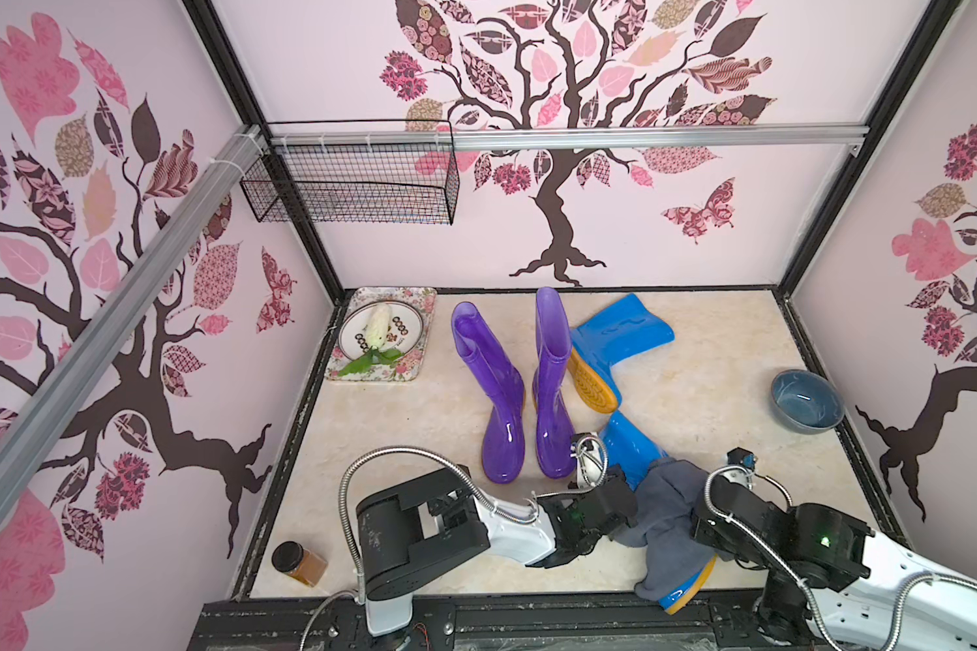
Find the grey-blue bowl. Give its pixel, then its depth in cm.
(803, 401), 100.8 cm
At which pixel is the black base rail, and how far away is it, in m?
(602, 632), 0.761 m
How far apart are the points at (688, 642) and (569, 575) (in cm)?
20.6
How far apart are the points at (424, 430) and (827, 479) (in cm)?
80.2
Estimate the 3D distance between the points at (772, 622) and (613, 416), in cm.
39.6
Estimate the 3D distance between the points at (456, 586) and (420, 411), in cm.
35.5
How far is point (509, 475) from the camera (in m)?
0.88
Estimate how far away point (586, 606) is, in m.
0.78
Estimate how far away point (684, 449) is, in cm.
95.4
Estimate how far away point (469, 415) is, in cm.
99.6
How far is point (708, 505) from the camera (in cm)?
57.2
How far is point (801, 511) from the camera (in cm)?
55.5
